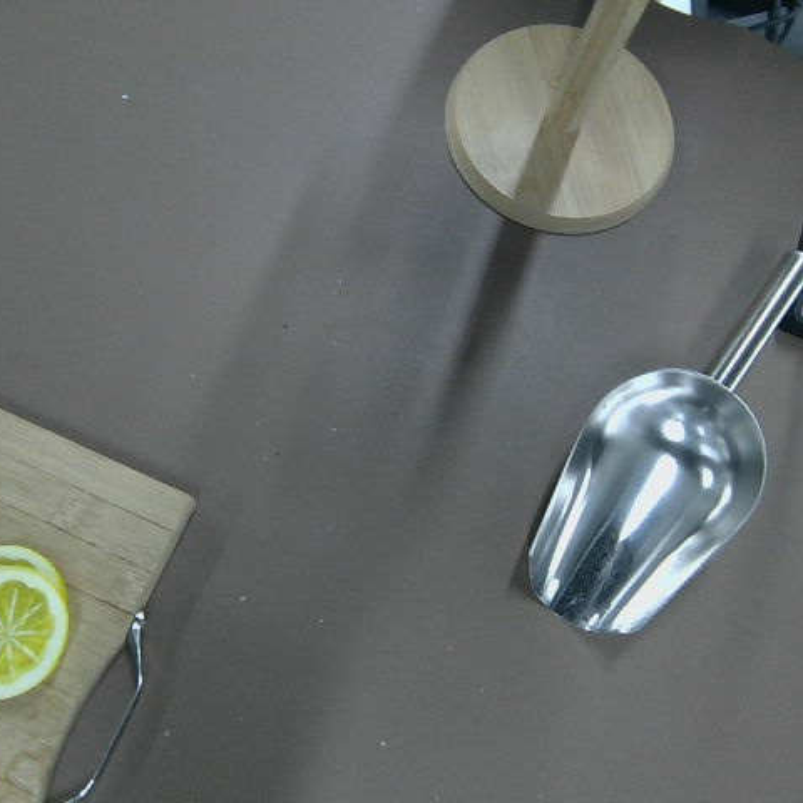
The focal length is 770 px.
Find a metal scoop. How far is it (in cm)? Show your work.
Pixel: (663, 475)
Edge pixels: (629, 381), (753, 505)
Size in the image = √((753 - 629)² + (505 - 381)²) = 175 px
Real size ≈ 9.2 cm
Depth = focal length × real size / size in the image = 770 × 9.2 / 175 = 40.5 cm
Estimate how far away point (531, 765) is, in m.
0.397
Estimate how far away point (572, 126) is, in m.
0.489
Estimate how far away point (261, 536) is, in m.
0.418
